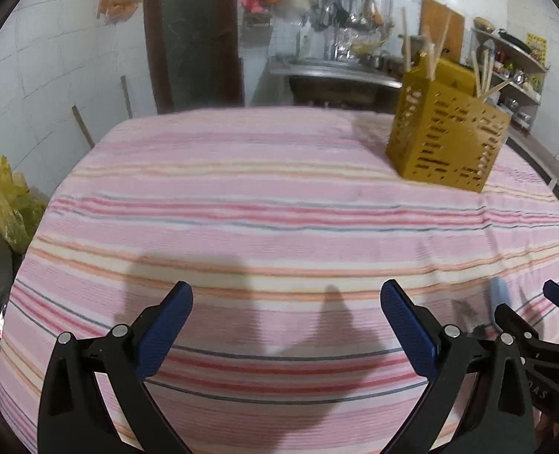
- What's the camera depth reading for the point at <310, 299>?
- Roughly 14.9 centimetres.
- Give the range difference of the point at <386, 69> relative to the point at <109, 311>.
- Around 92.0 centimetres deeper.
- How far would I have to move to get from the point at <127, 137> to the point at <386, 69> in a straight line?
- About 143.1 centimetres.
